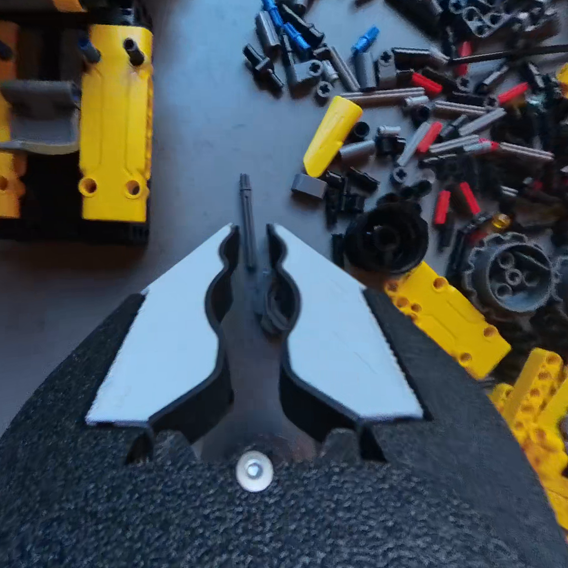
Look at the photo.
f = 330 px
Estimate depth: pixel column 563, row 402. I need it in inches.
Around 6.6 in
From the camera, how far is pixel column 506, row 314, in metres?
Around 0.159 m
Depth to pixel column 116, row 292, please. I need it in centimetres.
Around 14.9 cm
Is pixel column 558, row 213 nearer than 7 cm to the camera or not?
Nope
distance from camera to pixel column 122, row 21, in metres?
Around 0.113 m
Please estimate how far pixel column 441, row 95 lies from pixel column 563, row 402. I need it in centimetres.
Around 15.4 cm
